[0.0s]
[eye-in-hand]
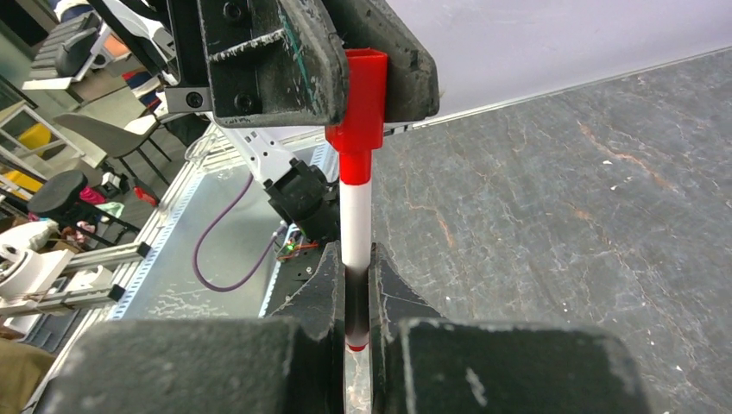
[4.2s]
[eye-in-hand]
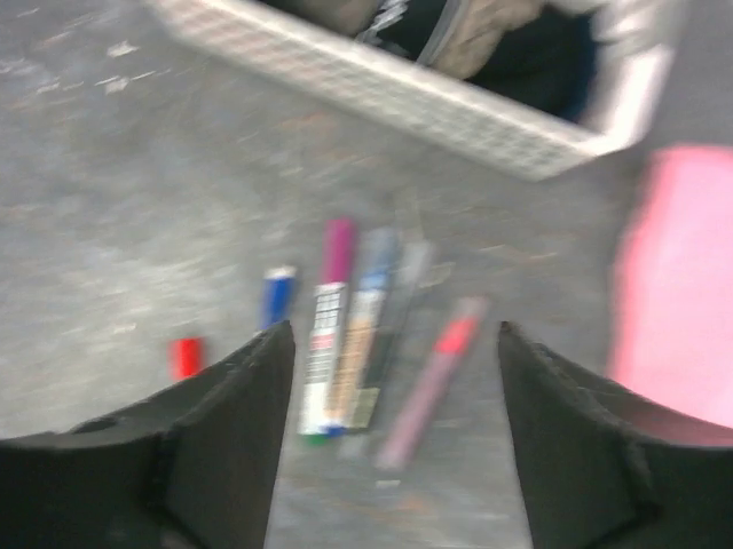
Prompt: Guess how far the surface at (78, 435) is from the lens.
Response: Approx. 2.8 inches.

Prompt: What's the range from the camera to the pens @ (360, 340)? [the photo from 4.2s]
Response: Approx. 12.2 inches.

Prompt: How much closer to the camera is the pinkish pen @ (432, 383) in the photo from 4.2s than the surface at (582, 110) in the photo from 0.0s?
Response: 10.9 inches.

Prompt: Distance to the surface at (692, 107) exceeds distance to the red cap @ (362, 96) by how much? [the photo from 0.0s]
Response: Approx. 16.6 inches.

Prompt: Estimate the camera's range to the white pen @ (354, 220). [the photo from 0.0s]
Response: Approx. 4.4 inches.

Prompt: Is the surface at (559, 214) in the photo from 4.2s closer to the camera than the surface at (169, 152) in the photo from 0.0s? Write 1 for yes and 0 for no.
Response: 1

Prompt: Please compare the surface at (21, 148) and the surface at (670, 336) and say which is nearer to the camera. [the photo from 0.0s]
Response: The surface at (670, 336).

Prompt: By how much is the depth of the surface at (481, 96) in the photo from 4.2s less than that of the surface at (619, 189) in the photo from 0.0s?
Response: 8.8 inches.

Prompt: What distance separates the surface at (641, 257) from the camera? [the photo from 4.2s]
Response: Approx. 11.9 inches.

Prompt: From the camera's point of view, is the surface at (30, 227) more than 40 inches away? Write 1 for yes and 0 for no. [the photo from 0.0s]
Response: 1

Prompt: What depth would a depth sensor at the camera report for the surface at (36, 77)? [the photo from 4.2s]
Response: Approx. 13.2 inches.

